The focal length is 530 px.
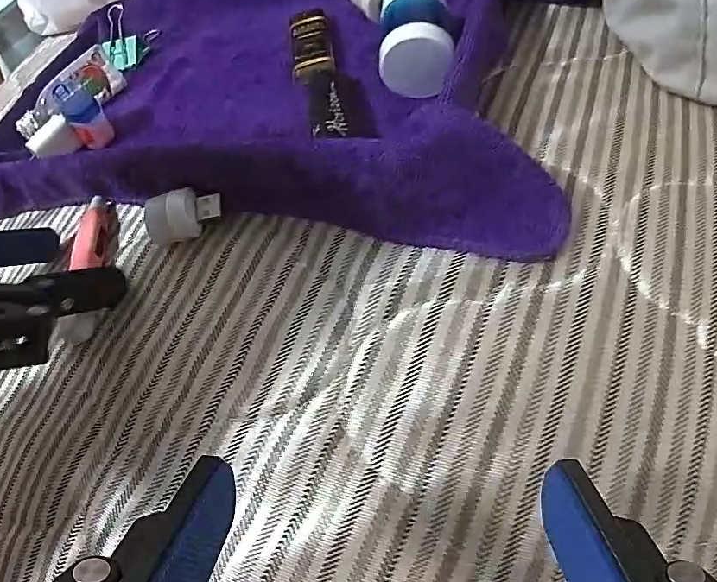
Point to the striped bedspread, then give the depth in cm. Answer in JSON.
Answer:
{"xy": [638, 345], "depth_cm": 15.6}

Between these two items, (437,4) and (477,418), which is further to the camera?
(437,4)

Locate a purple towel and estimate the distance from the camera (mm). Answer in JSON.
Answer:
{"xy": [241, 155], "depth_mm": 203}

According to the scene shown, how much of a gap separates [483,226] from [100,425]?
16.5 centimetres

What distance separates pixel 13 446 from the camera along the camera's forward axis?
0.194m

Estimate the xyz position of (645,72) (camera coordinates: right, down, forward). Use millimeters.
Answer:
(146, -116, 230)

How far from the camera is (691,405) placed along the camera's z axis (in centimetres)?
14.0

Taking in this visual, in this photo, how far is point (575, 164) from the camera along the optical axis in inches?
8.08

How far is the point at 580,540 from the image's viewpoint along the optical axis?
85 millimetres

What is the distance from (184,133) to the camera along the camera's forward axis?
0.912 ft

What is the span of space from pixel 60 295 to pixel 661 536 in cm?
22.7

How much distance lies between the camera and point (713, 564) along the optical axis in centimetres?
11.3

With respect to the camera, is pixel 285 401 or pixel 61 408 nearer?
pixel 285 401

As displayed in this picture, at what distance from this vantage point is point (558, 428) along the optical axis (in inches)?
5.85

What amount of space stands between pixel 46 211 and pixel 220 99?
0.128m

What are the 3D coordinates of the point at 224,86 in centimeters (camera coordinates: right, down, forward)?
(-8.1, -12.3, 29.5)

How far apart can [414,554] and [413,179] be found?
0.397ft

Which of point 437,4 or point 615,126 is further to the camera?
point 437,4

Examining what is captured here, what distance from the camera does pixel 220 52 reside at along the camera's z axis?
32.4 centimetres
